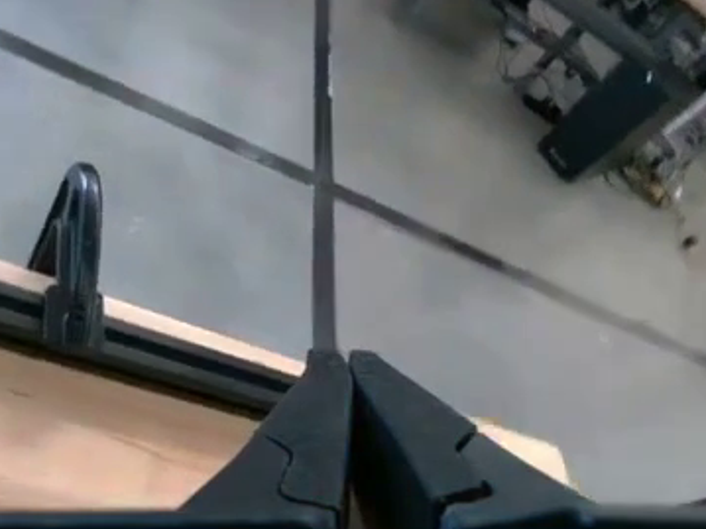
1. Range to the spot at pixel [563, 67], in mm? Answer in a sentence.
The z-distance from the camera to the spot at pixel [563, 67] is 3859 mm.
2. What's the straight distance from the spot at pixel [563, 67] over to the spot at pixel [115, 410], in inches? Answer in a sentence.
The vector from the spot at pixel [563, 67] to the spot at pixel [115, 410] has a length of 158.0 in.
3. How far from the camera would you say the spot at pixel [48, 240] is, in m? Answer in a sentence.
The spot at pixel [48, 240] appears at a camera distance of 0.295 m.
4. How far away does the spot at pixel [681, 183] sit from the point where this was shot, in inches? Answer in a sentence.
The spot at pixel [681, 183] sits 164.2 in from the camera.
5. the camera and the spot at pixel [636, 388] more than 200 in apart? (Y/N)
N.
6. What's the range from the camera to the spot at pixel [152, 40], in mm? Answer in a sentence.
The depth of the spot at pixel [152, 40] is 1918 mm.
